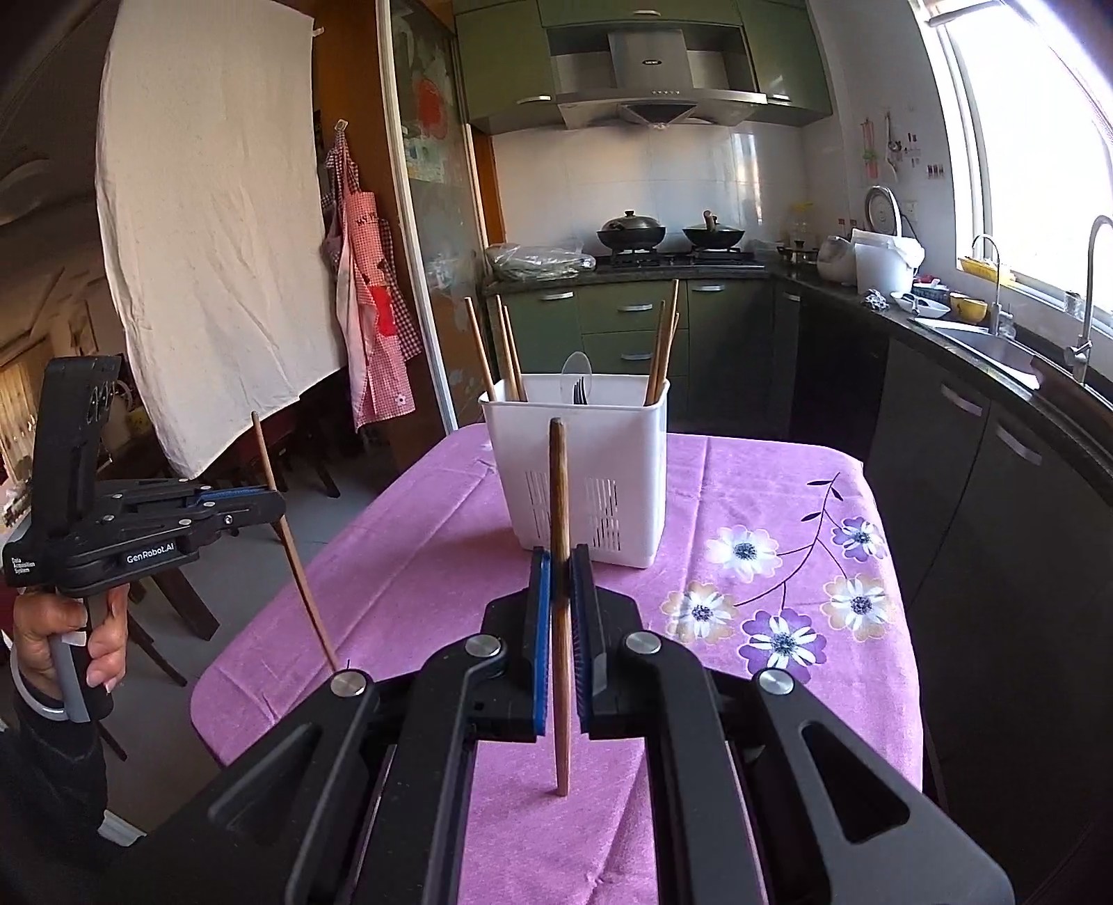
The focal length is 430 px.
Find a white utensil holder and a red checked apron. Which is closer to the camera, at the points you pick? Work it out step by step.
White utensil holder: at (616, 435), depth ≈ 30.0 cm
Red checked apron: at (373, 312), depth ≈ 120.4 cm
Depths: 30.0 < 120.4
Closer: white utensil holder
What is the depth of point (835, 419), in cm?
118.7
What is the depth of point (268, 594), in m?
1.360
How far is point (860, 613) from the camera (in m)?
0.270
